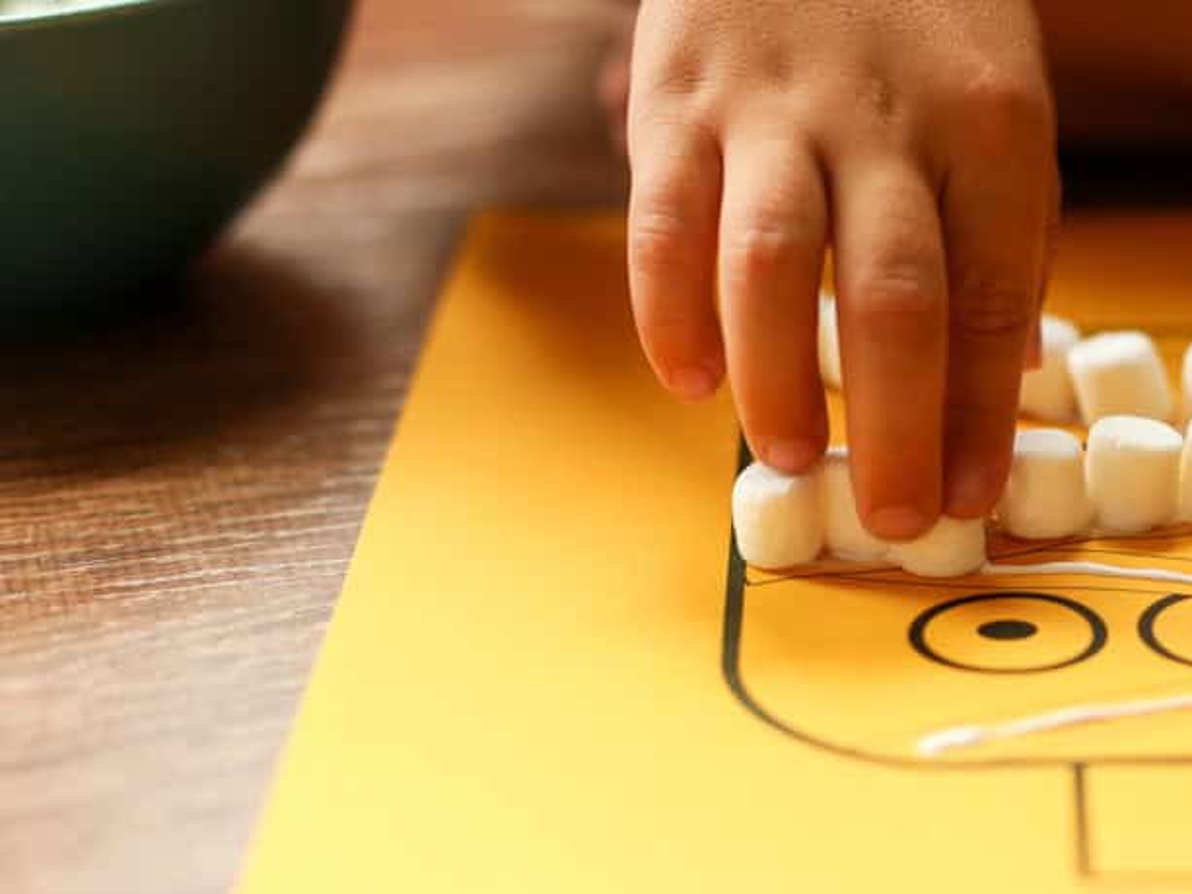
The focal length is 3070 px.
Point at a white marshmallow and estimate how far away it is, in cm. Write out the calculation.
Location: (1132, 473)
Edges: (1132, 533), (1134, 416)
Span in pixels = sqrt((1134 - 1132)^2 + (533 - 416)^2) = 117 px
Actual span ≈ 1.6 cm
Depth = focal length * actual span / span in pixels = 3070 * 1.6 / 117 = 42.0 cm
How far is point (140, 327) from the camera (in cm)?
49.9
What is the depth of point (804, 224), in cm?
38.9
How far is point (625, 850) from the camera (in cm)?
35.6
